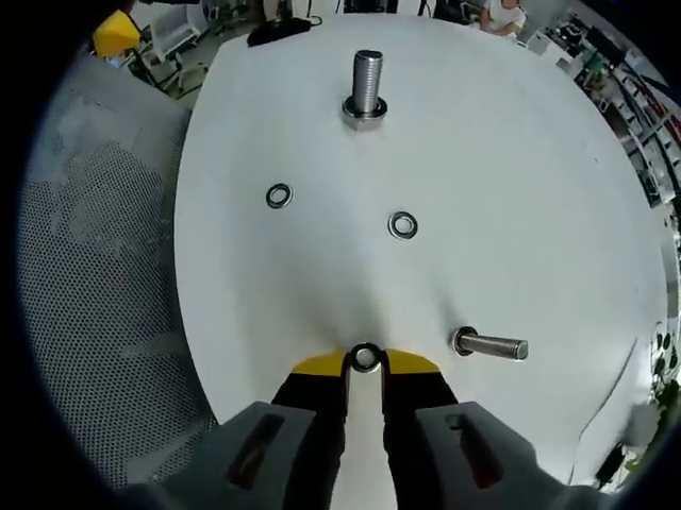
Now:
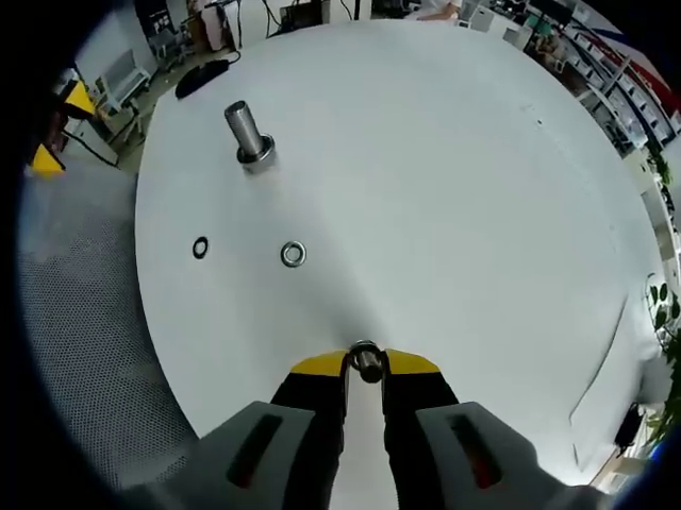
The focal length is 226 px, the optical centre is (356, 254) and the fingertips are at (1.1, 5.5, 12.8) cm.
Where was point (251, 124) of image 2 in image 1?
[377, 79]
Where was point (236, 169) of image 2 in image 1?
[332, 124]
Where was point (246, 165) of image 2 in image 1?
[350, 119]
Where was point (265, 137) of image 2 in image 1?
[380, 99]
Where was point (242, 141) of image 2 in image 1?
[356, 93]
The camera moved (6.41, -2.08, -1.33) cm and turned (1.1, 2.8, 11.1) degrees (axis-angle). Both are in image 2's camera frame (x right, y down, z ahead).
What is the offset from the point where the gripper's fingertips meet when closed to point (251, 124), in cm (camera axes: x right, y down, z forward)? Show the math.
Same point in image 1: (377, 79)
Lens distortion: too large to triangulate
Depth by eye ≈ 13.8 cm
Right of the camera ≈ -8.0 cm
Down from the camera ≈ -9.9 cm
Offset = (right, down, depth) − fingertips = (-8.0, -9.9, 13.8) − (1.1, 5.5, 12.8) = (-9.1, -15.4, 1.0) cm
If I closed now, would that point be between the fingertips? no
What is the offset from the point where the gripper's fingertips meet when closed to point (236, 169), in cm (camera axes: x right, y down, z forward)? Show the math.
Same point in image 1: (332, 124)
Lens distortion: too large to triangulate
Depth by eye ≈ 18.2 cm
Right of the camera ≈ -11.4 cm
Down from the camera ≈ -8.1 cm
Offset = (right, down, depth) − fingertips = (-11.4, -8.1, 18.2) − (1.1, 5.5, 12.8) = (-12.5, -13.6, 5.4) cm
If I closed now, would that point be between the fingertips? no
